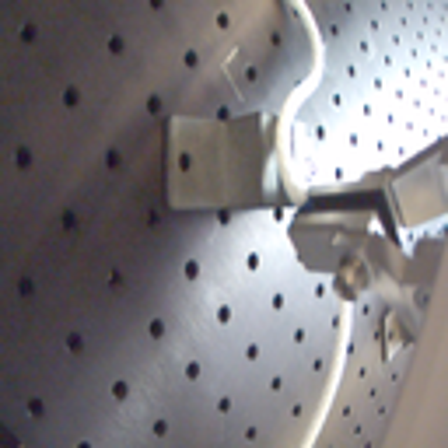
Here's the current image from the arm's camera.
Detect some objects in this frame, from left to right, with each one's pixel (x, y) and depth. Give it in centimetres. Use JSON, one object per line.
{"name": "perforated metal panel", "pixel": [127, 320], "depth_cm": 14.0}
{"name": "metal bracket", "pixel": [211, 166], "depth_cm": 15.7}
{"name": "metal bracket", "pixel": [393, 337], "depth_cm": 26.2}

